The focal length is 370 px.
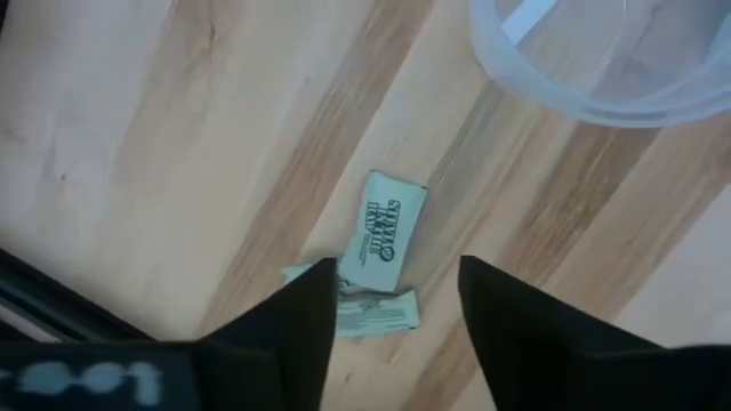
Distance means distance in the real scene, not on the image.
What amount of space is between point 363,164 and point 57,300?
0.227 m

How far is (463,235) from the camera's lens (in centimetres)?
21.1

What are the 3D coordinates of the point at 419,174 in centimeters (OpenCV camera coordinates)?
(2.9, -2.0, 20.7)

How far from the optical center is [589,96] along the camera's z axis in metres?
0.187

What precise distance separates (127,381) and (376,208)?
17.9cm

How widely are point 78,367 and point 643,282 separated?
24.8 centimetres

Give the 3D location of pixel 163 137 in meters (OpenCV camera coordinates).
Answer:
(-0.124, -0.044, 0.222)

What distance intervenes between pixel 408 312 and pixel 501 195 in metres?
0.088

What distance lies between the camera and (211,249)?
9.19 inches

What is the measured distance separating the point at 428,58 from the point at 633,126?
0.362ft

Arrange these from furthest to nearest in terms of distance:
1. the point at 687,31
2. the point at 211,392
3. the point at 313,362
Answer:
the point at 687,31, the point at 313,362, the point at 211,392

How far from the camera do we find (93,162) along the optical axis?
0.232m

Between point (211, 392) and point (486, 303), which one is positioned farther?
point (486, 303)

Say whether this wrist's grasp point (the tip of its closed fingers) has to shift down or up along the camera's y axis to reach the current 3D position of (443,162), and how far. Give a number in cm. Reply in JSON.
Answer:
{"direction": "up", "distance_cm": 4.5}

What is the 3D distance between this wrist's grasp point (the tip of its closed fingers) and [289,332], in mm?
53

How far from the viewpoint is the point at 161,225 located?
9.23 inches

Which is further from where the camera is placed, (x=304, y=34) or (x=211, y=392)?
(x=304, y=34)

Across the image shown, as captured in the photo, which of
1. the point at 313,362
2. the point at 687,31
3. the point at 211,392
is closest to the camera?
the point at 211,392

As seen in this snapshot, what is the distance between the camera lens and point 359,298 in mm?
223

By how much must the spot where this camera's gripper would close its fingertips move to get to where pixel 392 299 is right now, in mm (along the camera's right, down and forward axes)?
(4, 35, 114)

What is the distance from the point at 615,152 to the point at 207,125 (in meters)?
0.226

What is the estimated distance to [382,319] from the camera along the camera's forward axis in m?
0.227

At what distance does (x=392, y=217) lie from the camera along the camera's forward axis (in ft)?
0.687

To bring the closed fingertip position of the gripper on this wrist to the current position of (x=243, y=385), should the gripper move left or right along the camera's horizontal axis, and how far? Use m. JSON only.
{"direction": "left", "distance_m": 0.024}

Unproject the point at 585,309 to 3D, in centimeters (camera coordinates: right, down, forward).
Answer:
(12.4, 5.7, 21.1)

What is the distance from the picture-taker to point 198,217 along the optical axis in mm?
230
